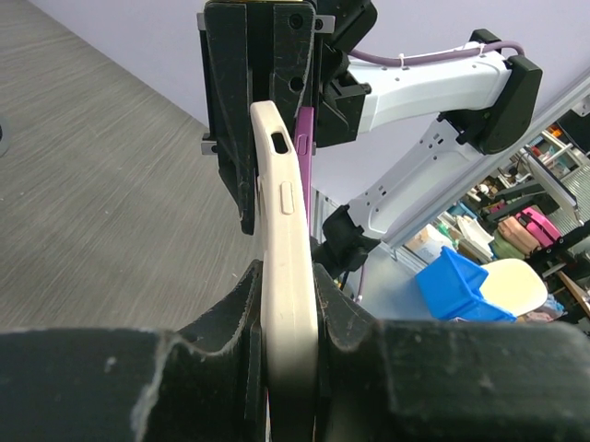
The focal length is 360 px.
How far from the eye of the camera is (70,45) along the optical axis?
662 mm

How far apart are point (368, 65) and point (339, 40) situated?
78 millimetres

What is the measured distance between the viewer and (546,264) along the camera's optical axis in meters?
4.114

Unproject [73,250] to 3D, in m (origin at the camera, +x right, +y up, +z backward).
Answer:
(-0.249, -0.031, -0.401)

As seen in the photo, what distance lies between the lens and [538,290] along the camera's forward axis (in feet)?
6.295

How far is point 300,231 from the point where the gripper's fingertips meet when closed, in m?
0.054

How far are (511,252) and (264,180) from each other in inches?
187.30

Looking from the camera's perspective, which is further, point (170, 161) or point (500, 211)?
point (500, 211)

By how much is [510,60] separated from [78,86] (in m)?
0.633

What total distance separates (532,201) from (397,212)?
44.91 inches

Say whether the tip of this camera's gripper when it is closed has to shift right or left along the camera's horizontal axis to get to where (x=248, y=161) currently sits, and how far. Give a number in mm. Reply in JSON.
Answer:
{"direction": "left", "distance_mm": 22}

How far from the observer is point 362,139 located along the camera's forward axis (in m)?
0.836

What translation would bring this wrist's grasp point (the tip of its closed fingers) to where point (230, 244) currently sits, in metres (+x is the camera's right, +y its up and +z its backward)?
(-0.100, -0.016, -0.427)

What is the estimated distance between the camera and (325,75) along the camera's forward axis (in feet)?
1.005

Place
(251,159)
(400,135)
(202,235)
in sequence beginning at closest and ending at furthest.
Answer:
(251,159)
(202,235)
(400,135)

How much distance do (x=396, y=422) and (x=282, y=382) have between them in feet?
0.160

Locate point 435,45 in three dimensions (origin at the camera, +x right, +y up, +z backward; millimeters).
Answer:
(271, 345, -697)

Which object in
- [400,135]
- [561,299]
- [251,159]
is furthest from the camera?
[561,299]

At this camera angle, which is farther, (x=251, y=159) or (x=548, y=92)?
(x=548, y=92)

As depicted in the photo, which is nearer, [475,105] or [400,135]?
[475,105]

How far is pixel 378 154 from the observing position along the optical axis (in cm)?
85.3

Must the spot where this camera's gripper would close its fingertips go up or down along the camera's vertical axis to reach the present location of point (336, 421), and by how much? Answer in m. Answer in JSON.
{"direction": "down", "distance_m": 0.016}

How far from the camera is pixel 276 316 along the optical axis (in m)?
0.081

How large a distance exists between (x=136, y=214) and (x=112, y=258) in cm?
8.8

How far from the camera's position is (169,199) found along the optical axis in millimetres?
557

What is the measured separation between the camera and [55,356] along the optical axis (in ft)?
0.106

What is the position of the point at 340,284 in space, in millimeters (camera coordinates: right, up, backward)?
(85, -117, -691)
